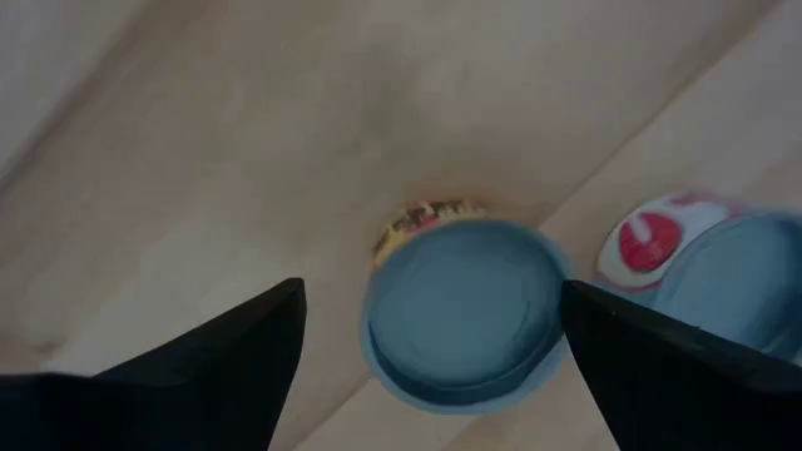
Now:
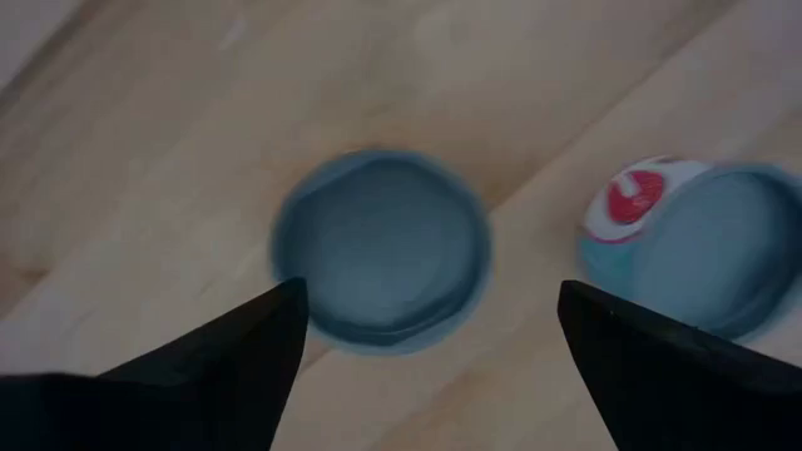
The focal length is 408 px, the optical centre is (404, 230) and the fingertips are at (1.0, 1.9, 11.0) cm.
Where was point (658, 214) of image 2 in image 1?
[677, 263]
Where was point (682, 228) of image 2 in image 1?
[701, 273]
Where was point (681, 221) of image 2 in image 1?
[700, 266]
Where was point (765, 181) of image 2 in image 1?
[786, 226]
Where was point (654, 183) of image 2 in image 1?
[670, 229]
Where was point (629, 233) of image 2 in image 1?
[649, 282]
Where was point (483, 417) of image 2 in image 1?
out of view
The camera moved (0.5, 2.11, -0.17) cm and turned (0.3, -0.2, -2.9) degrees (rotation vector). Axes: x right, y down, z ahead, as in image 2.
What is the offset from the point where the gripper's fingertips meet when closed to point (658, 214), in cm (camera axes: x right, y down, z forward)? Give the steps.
Same point in image 1: (677, 263)
Lens distortion: small
Corrected for the turn = (677, 263) rotated by (-0.3, 0.2, 2.9) degrees = (677, 279)
Parallax in y = 279 - 214 = 65 px
Pixels from centre = 279 - 230 = 49 px
Depth = (focal length * move down - pixels from centre * move ahead) / parallax = (408 * 2.11 - 49 * (-0.17)) / 65 = (860.88 - (-8.33)) / 65 = 869.21 / 65 = 13.4 cm
Right of the camera ~ 8.5 cm
Down from the camera ~ -0.5 cm
From the fingertips = (right, down, depth) - fingertips = (8.5, -0.5, 13.4) - (1.0, 1.9, 11.0) = (7.5, -2.4, 2.4) cm
Is that point where the fingertips would close? no
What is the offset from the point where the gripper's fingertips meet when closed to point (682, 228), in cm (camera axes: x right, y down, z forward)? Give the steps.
Same point in image 1: (701, 273)
Lens distortion: small
Corrected for the turn = (701, 273) rotated by (-0.3, 0.2, 2.9) degrees = (701, 290)
Parallax in y = 290 - 228 = 62 px
Pixels from centre = 290 - 230 = 60 px
Depth = (focal length * move down - pixels from centre * move ahead) / parallax = (408 * 2.11 - 60 * (-0.17)) / 62 = (860.88 - (-10.2)) / 62 = 871.08 / 62 = 14.0 cm
Right of the camera ~ 9.7 cm
Down from the camera ~ -0.1 cm
From the fingertips = (right, down, depth) - fingertips = (9.7, -0.1, 14.0) - (1.0, 1.9, 11.0) = (8.7, -2.0, 3.0) cm
Is that point where the fingertips would close? no
